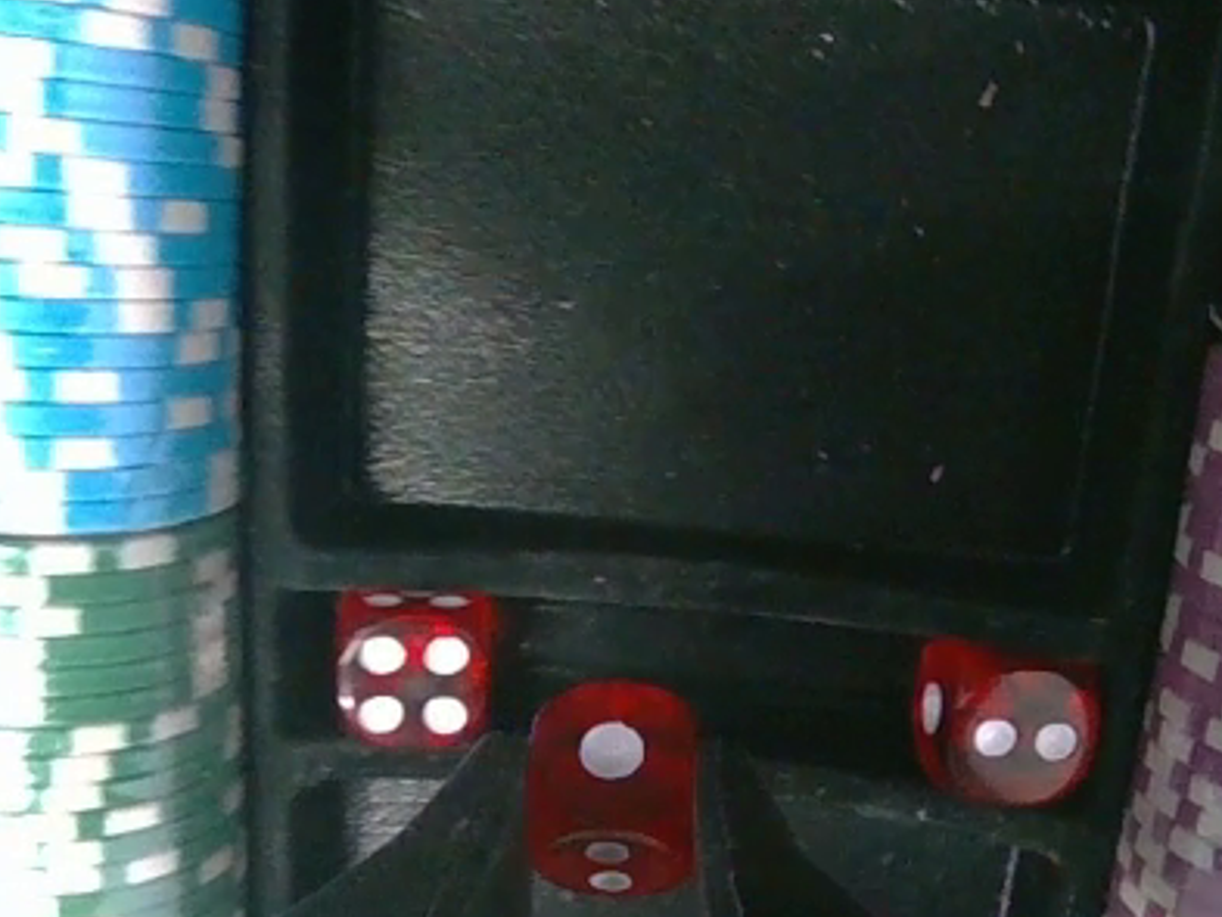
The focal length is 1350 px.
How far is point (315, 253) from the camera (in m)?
0.154
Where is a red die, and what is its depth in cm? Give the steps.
Pixel: (415, 635)
Opposite edges: (413, 592), (413, 747)
Apparent span = 747 - 592 = 155 px
Physical span ≈ 1.9 cm
Depth = focal length × physical span / apparent span = 1350 × 1.9 / 155 = 16.5 cm
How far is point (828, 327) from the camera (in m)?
0.163
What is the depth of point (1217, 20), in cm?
13.6
